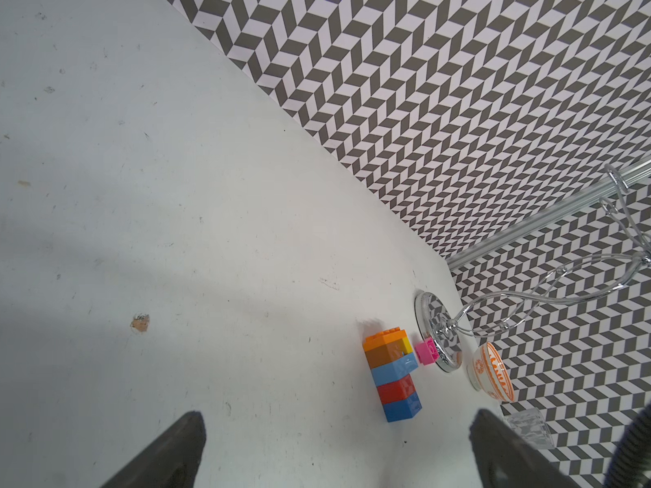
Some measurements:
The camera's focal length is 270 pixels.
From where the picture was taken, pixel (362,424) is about twenty-seven centimetres away.
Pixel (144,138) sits twenty-four centimetres from the camera.
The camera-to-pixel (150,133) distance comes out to twenty-four centimetres.
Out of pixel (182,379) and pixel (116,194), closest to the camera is pixel (182,379).
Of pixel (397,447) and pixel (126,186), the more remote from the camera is pixel (397,447).
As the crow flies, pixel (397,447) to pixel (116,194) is thirty-five centimetres.
